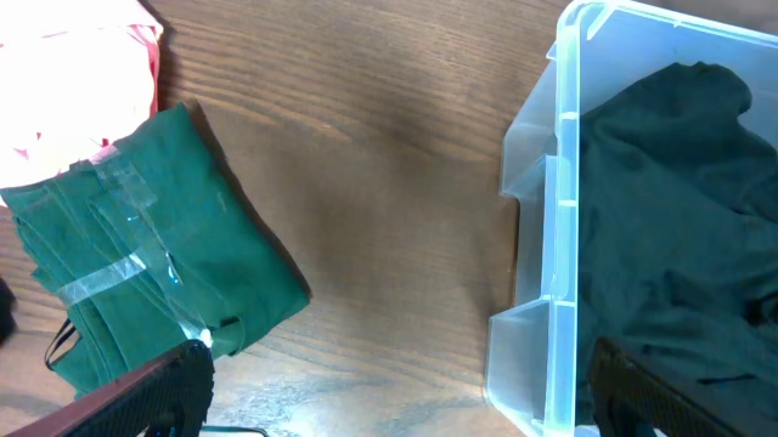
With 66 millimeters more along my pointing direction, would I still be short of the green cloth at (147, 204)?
Yes.
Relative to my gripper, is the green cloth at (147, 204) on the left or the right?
Left.
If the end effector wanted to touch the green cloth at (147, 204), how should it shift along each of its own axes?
Left: 157 millimeters; down: 31 millimeters; forward: 160 millimeters.
